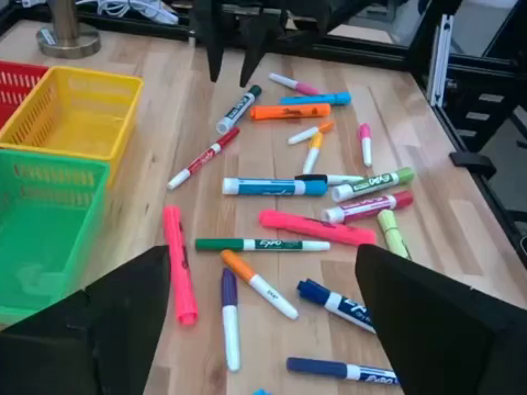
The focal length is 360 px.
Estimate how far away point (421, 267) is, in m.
0.088
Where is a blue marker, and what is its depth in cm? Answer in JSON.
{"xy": [326, 368], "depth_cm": 27.8}
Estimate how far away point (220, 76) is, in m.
0.576
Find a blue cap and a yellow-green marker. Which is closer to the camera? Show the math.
Blue cap: at (314, 292), depth ~ 31.7 cm
Yellow-green marker: at (388, 219), depth ~ 38.5 cm
Compare the depths: 31.7 < 38.5
Closer to the camera: blue cap
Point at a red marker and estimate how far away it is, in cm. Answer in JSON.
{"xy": [228, 136], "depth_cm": 46.0}
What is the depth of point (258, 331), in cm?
30.0
